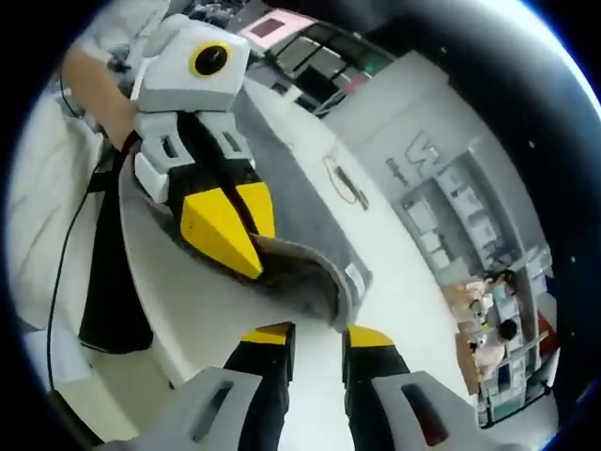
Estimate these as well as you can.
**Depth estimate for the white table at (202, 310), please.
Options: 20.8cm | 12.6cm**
12.6cm

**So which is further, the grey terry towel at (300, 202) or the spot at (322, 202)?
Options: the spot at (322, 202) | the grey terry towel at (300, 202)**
the spot at (322, 202)

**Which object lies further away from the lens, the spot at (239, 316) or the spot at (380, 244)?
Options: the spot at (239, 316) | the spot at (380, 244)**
the spot at (380, 244)

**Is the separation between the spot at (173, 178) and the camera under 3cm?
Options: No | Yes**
No

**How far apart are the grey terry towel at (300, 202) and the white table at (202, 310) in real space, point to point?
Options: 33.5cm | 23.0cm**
23.0cm

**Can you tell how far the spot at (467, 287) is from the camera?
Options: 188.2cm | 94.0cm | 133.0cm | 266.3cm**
94.0cm

